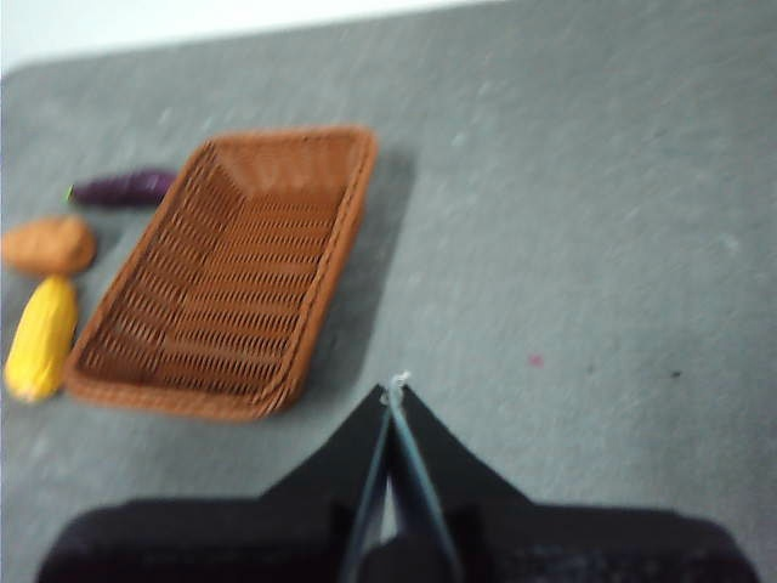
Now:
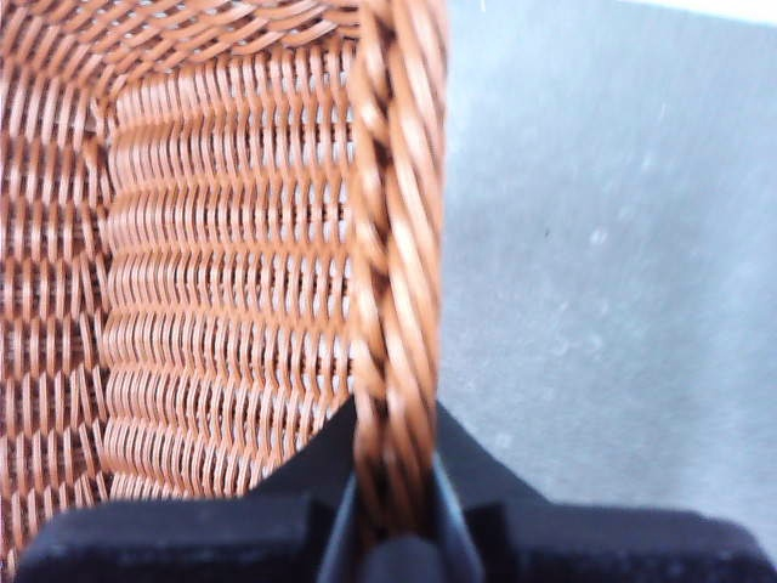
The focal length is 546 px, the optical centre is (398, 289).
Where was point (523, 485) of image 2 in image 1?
on the gripper
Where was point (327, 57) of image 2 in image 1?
out of view
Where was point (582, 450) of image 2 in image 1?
[465, 262]
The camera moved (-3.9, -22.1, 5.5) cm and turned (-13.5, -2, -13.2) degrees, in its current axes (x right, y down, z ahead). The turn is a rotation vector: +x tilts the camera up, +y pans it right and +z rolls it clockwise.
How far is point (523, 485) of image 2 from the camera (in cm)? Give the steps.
Match in image 1: it moves with the camera, so can't triangulate
Depth by eye ≈ 8.7 cm
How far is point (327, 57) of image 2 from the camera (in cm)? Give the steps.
Match in image 1: out of view, so can't triangulate
Depth by eye ≈ 18.6 cm
